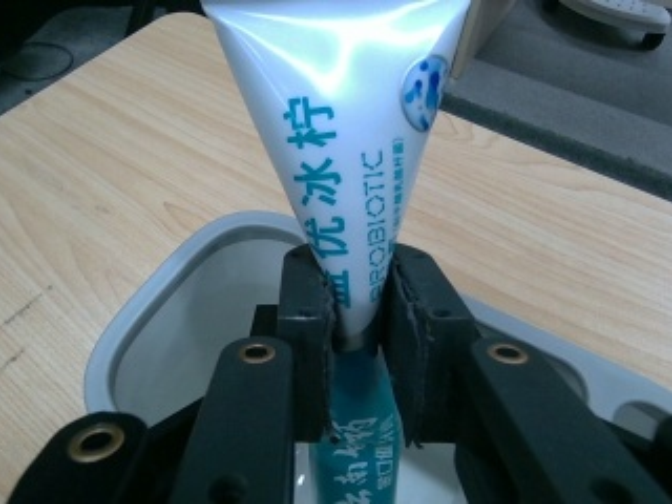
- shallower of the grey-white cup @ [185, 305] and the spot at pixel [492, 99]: grey-white cup @ [185, 305]
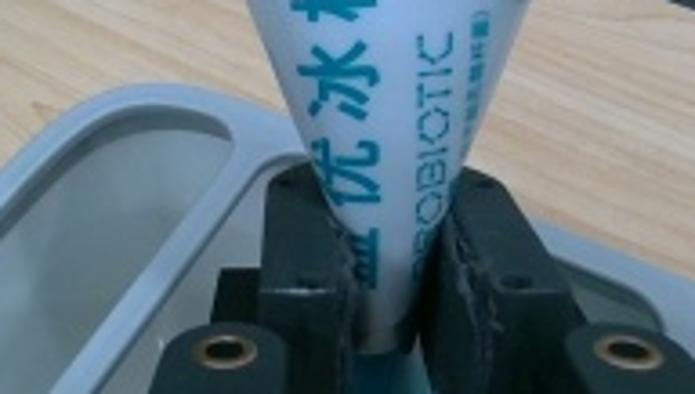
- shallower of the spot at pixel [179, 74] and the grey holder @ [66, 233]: grey holder @ [66, 233]
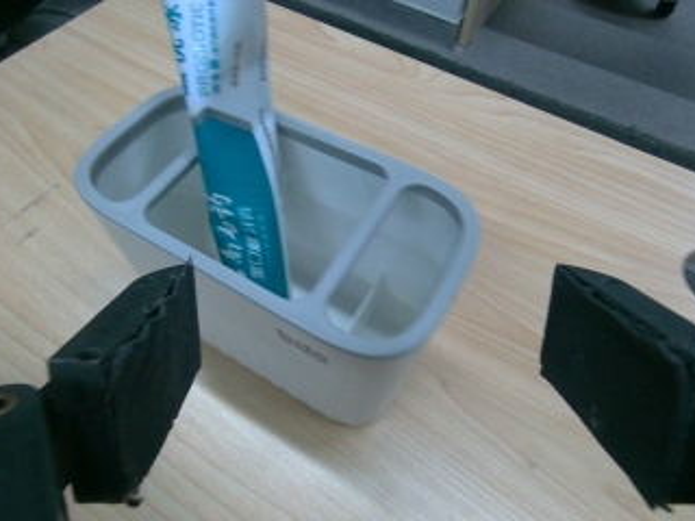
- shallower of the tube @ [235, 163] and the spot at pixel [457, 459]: tube @ [235, 163]
